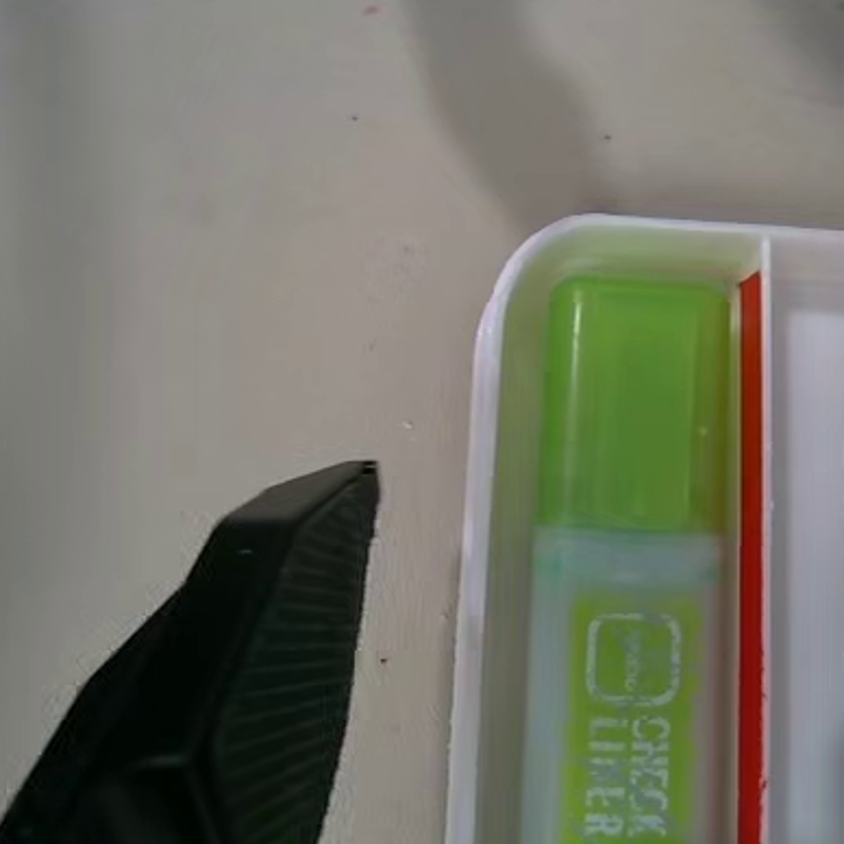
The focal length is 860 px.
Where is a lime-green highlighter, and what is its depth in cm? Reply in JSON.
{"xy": [618, 803], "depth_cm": 11.9}
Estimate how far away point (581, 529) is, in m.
0.13
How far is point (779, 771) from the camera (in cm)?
13.1
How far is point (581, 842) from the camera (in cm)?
11.8
